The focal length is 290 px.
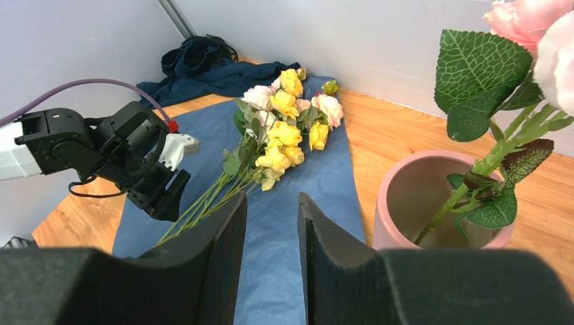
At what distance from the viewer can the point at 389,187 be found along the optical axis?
0.225 metres

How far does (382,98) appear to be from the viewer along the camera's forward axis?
1.968 ft

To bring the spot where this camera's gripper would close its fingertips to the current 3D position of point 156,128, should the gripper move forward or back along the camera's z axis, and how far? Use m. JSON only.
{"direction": "forward", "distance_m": 0.288}

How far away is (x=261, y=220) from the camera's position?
54.7 cm

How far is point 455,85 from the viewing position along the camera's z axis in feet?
0.389

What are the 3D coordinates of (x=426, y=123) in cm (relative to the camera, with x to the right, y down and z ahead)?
(26.6, -6.9, 54.4)

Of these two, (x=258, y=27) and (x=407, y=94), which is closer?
(x=407, y=94)

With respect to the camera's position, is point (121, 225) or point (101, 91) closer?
point (121, 225)

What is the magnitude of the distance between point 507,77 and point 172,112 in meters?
0.810

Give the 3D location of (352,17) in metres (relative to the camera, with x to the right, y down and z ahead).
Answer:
(0.112, -0.237, 0.478)

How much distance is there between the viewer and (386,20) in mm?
443

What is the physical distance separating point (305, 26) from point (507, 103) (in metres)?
0.496

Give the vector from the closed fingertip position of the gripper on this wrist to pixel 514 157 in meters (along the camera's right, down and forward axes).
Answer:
(0.139, -0.021, 0.017)

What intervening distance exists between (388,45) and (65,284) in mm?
532

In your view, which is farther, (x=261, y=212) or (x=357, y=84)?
(x=357, y=84)

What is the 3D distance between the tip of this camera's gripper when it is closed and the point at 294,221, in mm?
388

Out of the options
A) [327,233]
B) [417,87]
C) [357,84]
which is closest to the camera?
[327,233]

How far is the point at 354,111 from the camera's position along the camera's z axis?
611mm

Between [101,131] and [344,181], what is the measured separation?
40.2 centimetres

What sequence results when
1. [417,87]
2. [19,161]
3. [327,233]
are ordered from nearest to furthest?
[327,233] → [19,161] → [417,87]

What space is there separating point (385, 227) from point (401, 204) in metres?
0.058

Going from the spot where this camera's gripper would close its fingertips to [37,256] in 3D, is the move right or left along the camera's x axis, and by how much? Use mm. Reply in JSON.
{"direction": "left", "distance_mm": 23}

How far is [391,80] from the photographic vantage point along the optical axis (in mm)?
543

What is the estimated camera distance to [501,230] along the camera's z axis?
0.187 m

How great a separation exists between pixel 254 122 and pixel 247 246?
9.15 inches

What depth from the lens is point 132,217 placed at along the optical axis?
2.170 feet

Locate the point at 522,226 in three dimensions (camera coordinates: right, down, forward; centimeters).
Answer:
(34.4, 9.5, 41.5)
